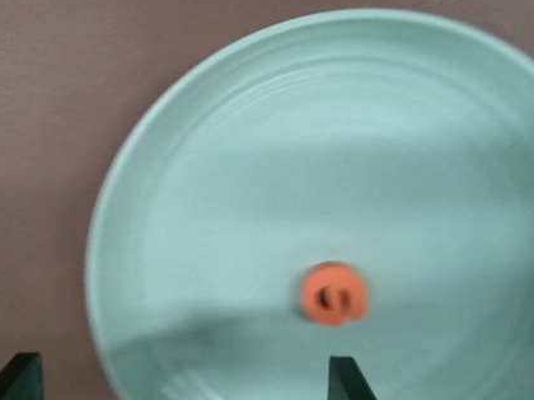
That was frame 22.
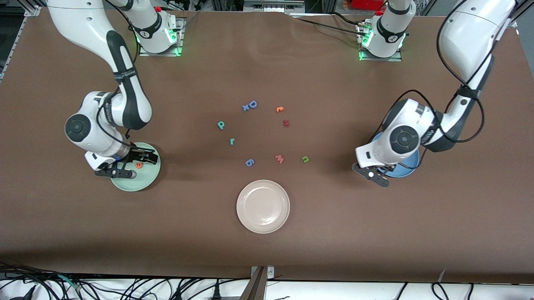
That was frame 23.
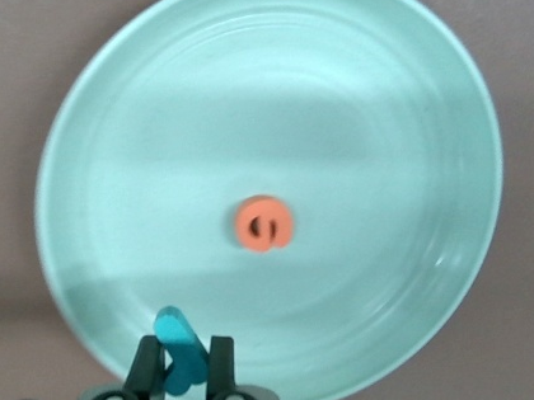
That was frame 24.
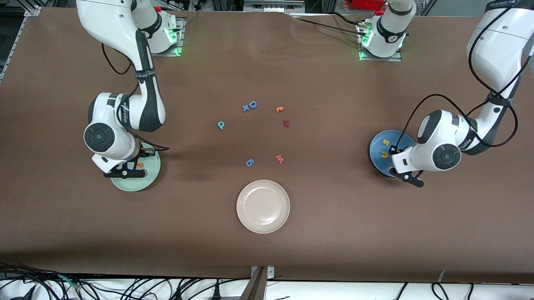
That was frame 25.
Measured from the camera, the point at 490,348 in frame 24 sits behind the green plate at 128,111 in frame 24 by 3.8 inches.
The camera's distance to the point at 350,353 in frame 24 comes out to 9.8 inches.
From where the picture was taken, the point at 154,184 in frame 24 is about 8.2 inches away.
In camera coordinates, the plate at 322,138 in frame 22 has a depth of 7.7 inches.
